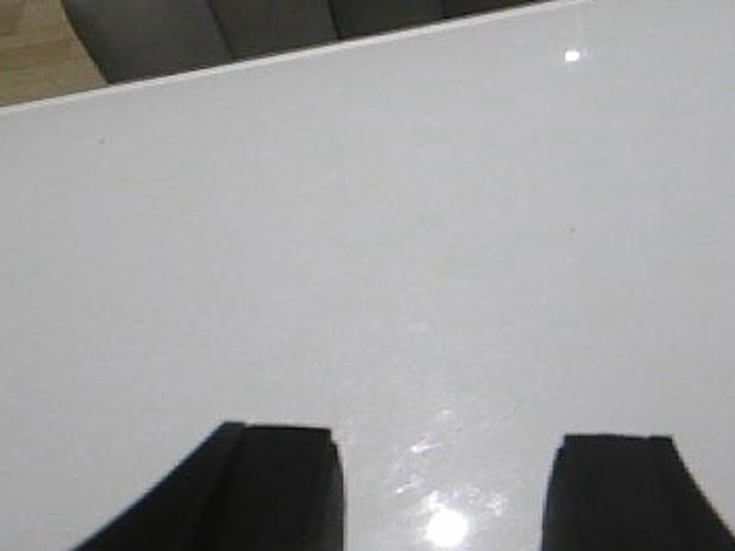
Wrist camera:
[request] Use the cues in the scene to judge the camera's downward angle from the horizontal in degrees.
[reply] about 47 deg
